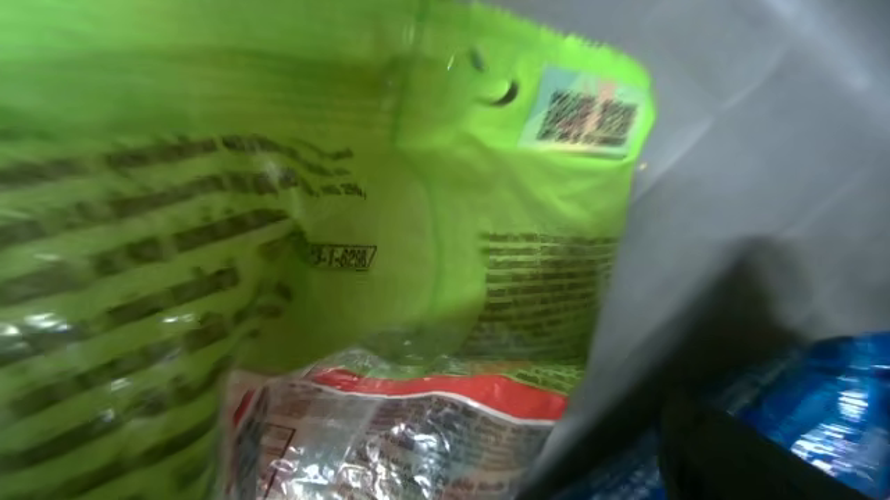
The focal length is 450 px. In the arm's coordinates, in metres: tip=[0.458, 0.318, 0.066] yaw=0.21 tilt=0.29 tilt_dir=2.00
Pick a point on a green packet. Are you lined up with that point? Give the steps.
Green packet: at (338, 206)
Where the gripper would land: (446, 380)
Gap right in the picture ≈ -0.026 m
Gap up in the picture ≈ 0.041 m
Picture right, in the arm's axes = (cos(yaw), sin(yaw)) = (cos(0.21), sin(0.21)) = (0.978, 0.208)
Picture up, in the arm's axes = (-sin(yaw), cos(yaw)) = (-0.208, 0.978)
Move = gap right × picture right + gap up × picture up = -0.026 × (0.978, 0.208) + 0.041 × (-0.208, 0.978) = (-0.034, 0.035) m
New position = tip + move = (0.458, 0.318) + (-0.034, 0.035) = (0.424, 0.353) m
Distance to move = √((-0.034)² + 0.035²) = 0.049 m
Lined up (within 0.02 m)? 0.049 ≥ 0.02, so no
